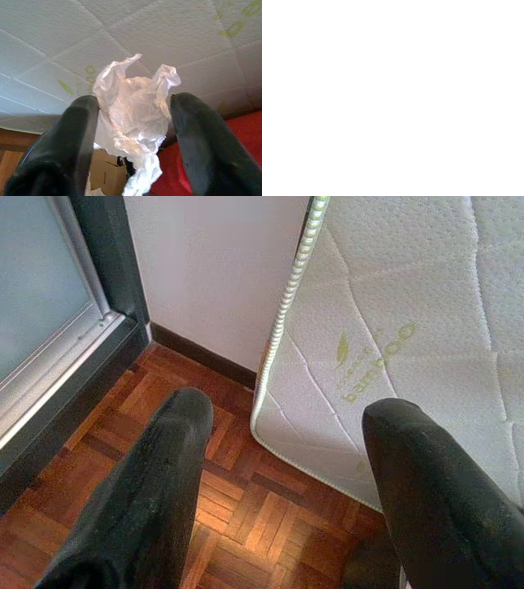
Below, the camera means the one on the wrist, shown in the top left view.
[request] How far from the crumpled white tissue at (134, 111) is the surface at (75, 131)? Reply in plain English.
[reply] They're about 5.7 centimetres apart.
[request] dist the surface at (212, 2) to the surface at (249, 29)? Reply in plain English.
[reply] That's roughly 5.8 centimetres.
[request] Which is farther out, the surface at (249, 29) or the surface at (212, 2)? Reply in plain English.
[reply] The surface at (249, 29) lies farther out.
